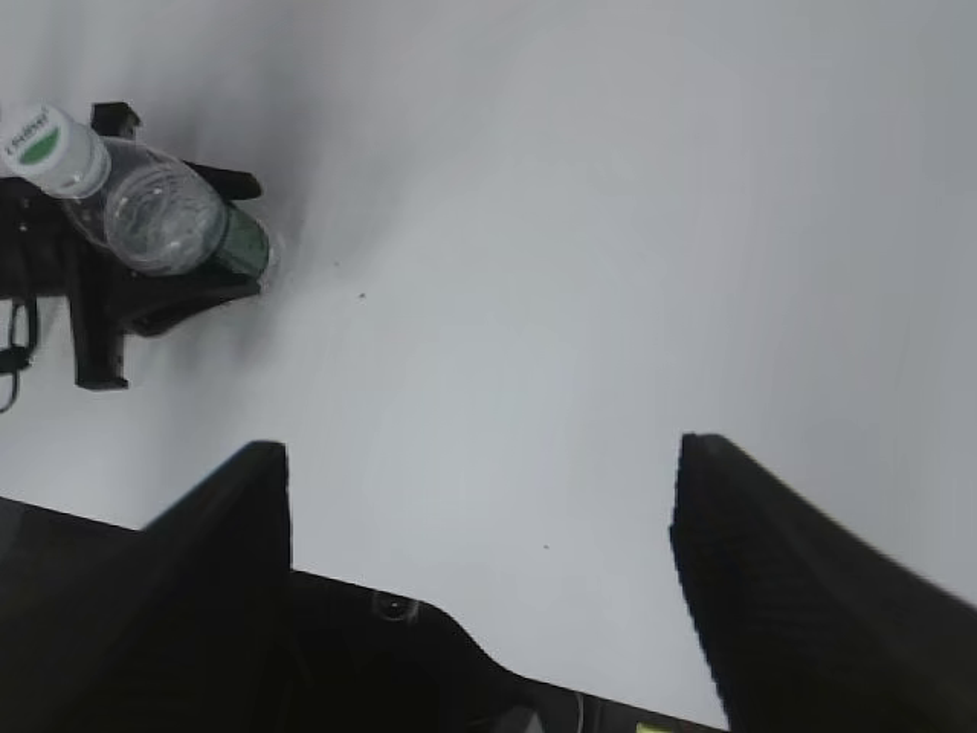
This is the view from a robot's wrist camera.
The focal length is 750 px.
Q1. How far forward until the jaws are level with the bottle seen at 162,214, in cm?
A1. 25.6 cm.

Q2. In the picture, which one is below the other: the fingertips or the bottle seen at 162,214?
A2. The fingertips.

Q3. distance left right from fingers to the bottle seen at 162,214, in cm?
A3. Left: 14.9 cm.

